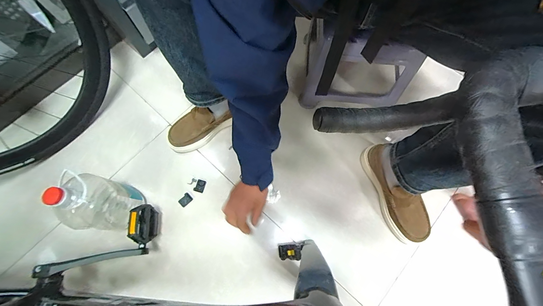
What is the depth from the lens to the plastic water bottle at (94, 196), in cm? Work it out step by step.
Opposite edges: (43, 192), (129, 214)
Actual span across the view ≈ 21.3 cm
Apparent span = √((129 − 43)² + (214 − 192)²) = 89 px
Focal length ≈ 240 px
Distance = focal length × actual span ÷ apparent span = 240 × 21.3 ÷ 89 = 57.4 cm
